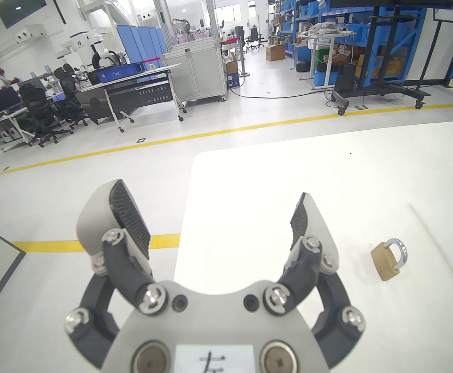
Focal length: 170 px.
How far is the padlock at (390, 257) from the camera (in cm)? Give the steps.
Physical size ~ 4.3 cm
Opposite edges: (383, 242), (398, 273)
Size in the image = sqrt((398 - 383)**2 + (273 - 242)**2) = 34 px
Depth = focal length * physical size / size in the image = 170 * 4.3 / 34 = 21.5 cm
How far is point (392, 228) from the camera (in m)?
0.266
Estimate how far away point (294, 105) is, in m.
2.342
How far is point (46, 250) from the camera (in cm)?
120.5
